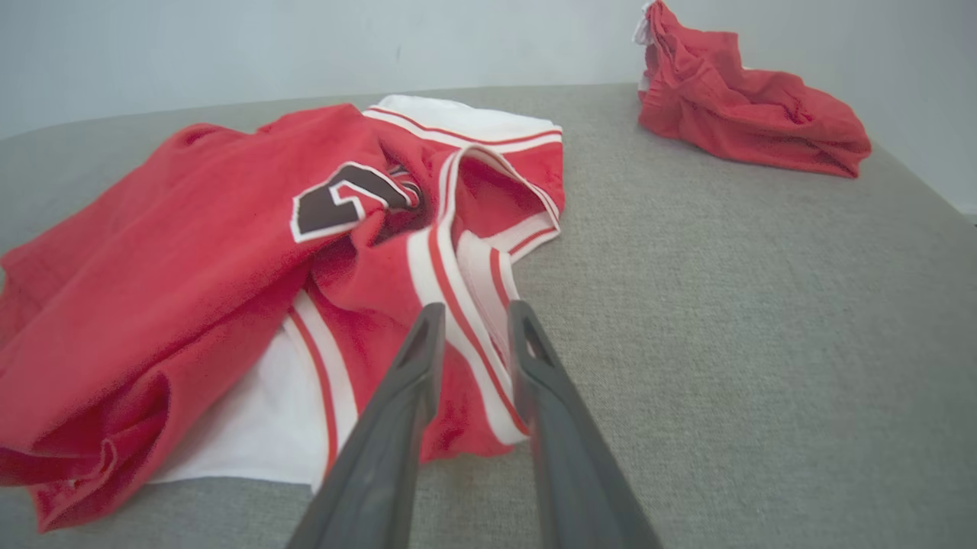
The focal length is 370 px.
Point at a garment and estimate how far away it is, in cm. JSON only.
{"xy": [748, 113], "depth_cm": 23.5}
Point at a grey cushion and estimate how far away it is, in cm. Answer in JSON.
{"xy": [751, 292], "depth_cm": 18.5}
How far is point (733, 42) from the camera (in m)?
0.223
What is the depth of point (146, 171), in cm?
19.8
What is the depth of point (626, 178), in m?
0.247
